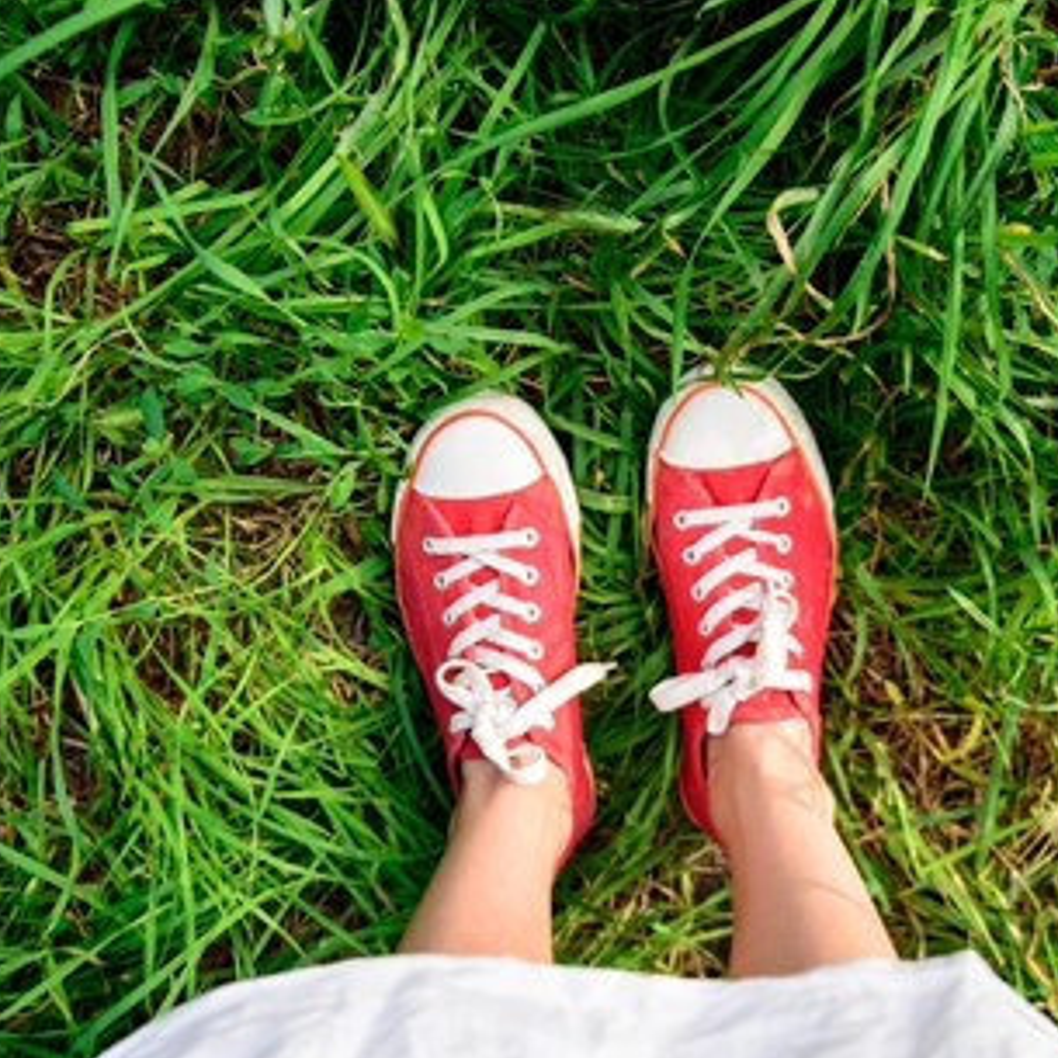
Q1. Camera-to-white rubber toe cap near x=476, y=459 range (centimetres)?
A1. 114.8 cm

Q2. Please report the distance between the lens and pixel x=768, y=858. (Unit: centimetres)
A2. 107.4 cm

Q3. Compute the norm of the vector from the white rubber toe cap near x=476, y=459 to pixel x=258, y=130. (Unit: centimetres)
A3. 26.3 cm

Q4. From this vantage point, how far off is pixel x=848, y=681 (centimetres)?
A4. 119.1 cm

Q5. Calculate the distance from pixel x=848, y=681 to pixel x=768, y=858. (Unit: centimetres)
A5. 17.3 cm

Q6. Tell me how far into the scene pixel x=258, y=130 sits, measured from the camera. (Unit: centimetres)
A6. 109.5 cm

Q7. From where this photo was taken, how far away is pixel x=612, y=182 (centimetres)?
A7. 111.2 cm

